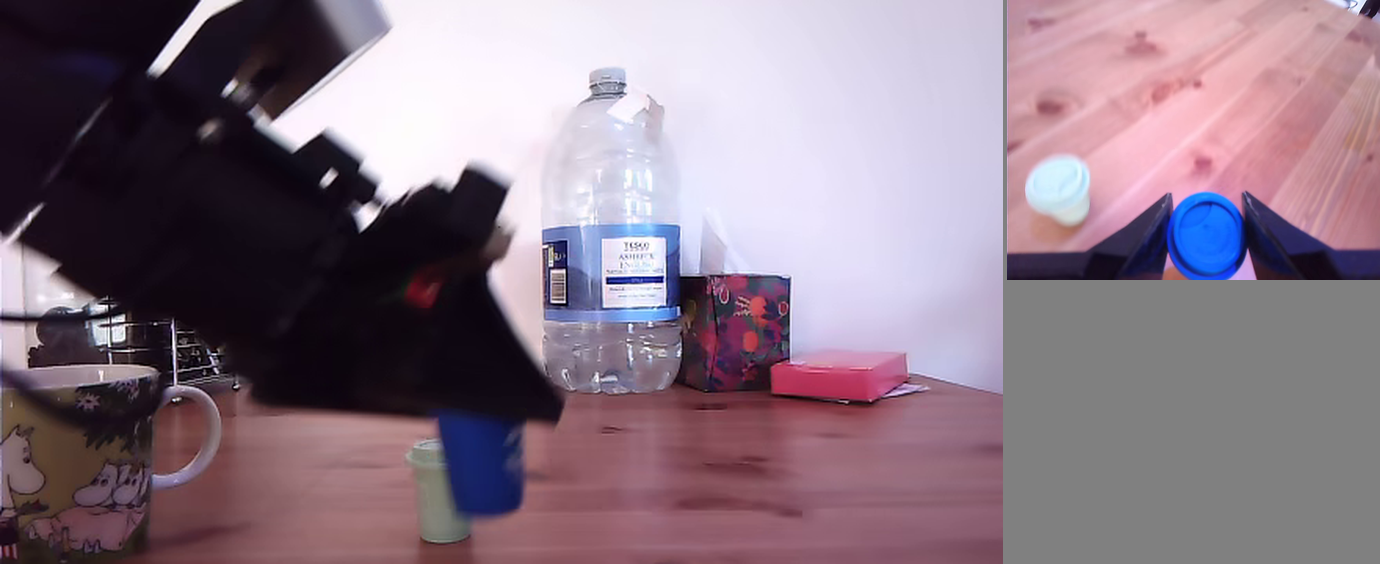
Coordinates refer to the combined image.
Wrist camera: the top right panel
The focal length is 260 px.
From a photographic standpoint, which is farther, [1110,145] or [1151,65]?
[1151,65]

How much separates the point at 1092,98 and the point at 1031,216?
12.3cm

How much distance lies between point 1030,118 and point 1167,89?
0.435 feet

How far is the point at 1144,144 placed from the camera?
0.779ft

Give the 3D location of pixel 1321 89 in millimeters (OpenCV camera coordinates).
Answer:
(152, -64, 318)

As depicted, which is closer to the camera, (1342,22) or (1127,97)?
(1127,97)

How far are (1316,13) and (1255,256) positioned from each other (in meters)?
0.462

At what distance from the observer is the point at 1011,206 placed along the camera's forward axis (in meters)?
0.190

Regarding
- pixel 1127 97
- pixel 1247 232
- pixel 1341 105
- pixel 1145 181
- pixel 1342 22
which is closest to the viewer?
pixel 1247 232

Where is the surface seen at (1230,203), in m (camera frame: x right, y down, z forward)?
(0.016, 0.028, 0.118)

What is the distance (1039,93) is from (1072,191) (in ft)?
0.484

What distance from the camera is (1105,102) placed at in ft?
0.859

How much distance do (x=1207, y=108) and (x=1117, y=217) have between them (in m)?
0.141

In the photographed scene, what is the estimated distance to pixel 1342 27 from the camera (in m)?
0.421

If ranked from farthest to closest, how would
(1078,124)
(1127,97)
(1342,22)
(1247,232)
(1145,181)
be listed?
(1342,22) > (1127,97) > (1078,124) > (1145,181) > (1247,232)

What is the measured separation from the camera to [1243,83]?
0.307m

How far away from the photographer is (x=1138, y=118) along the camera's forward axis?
0.836 ft

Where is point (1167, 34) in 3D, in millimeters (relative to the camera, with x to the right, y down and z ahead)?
(-36, -142, 347)

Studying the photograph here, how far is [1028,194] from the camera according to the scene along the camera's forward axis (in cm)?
15.6

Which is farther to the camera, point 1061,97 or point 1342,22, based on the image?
point 1342,22

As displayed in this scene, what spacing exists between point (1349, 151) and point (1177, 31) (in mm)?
255

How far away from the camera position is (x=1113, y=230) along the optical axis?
0.189 metres

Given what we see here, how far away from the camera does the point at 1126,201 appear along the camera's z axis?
20.3 centimetres
